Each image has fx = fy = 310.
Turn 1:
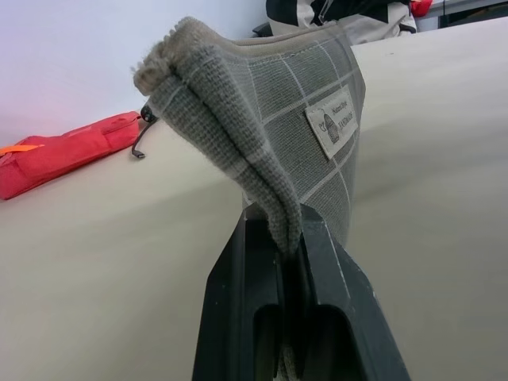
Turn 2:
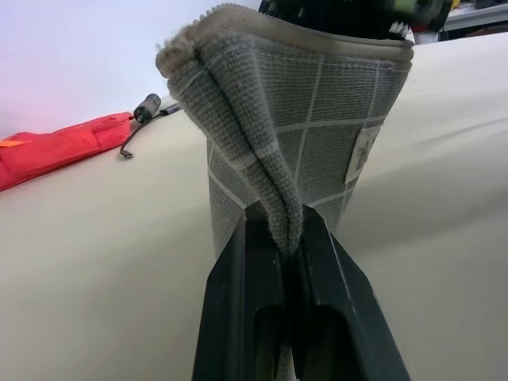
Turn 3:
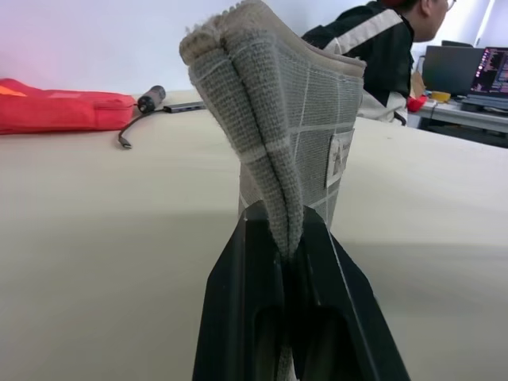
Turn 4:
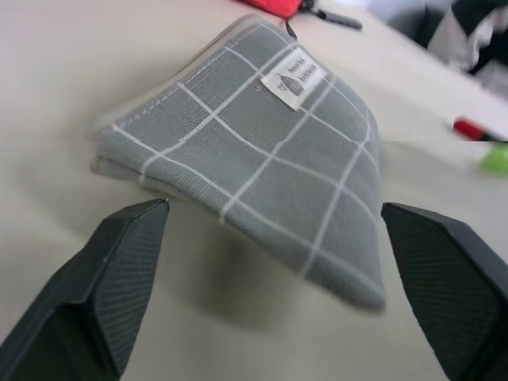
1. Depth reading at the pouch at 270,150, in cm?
14 cm
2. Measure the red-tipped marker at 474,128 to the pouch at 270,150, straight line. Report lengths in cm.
32 cm
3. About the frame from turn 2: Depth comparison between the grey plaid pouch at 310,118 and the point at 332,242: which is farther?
the grey plaid pouch at 310,118
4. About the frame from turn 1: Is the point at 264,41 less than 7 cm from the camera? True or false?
false
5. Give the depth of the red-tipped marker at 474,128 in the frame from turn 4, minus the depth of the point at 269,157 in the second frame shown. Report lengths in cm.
28 cm
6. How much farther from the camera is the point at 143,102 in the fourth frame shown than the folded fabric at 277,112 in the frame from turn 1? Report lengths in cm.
2 cm
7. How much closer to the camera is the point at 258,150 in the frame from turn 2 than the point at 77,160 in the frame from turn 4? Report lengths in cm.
7 cm
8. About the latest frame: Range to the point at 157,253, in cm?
9 cm
